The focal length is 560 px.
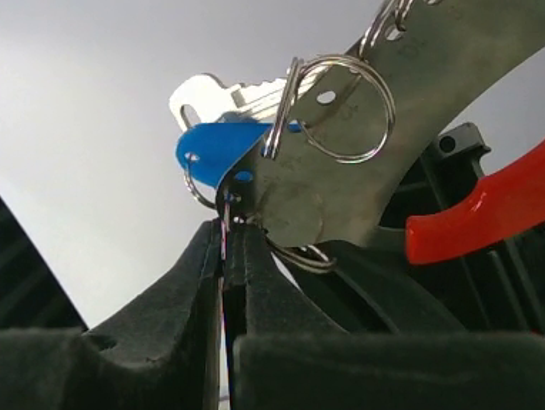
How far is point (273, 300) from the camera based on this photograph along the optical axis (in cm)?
9.1

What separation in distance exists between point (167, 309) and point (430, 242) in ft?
0.348

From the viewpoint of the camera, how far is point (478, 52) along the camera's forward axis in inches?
5.69

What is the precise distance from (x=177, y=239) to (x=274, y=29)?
0.351 metres

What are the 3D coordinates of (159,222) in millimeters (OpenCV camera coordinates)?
(-172, 25, 850)

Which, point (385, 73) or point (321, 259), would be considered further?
point (321, 259)

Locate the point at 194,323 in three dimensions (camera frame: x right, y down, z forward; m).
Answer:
(-0.011, 0.017, 0.082)

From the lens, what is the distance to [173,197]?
826 millimetres

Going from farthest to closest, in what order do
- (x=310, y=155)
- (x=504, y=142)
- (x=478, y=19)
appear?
(x=504, y=142), (x=310, y=155), (x=478, y=19)

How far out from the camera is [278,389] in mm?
33

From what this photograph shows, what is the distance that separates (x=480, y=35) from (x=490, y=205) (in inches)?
1.92

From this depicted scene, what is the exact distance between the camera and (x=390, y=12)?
0.141 metres

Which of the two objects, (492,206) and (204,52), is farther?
(204,52)

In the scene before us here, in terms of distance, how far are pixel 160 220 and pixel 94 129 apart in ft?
0.546

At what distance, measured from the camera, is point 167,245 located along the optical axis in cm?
86.6

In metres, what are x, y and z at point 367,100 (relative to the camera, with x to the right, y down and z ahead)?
(0.026, -0.029, 0.153)

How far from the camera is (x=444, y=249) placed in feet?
0.557

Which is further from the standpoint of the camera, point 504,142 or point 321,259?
point 504,142

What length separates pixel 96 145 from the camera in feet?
2.658

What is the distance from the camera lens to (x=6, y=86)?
79.4 centimetres

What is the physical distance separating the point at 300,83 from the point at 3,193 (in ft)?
2.801

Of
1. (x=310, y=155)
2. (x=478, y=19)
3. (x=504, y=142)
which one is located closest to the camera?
(x=478, y=19)

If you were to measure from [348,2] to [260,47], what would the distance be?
0.404 ft
